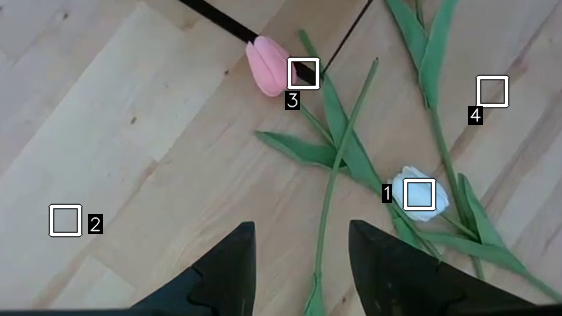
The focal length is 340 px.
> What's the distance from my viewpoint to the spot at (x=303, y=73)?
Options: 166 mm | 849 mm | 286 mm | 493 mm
286 mm
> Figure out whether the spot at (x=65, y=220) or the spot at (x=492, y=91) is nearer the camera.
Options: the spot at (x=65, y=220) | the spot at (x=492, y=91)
the spot at (x=65, y=220)
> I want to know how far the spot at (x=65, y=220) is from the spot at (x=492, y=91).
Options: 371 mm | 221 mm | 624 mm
371 mm
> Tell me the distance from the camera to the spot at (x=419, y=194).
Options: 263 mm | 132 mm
263 mm
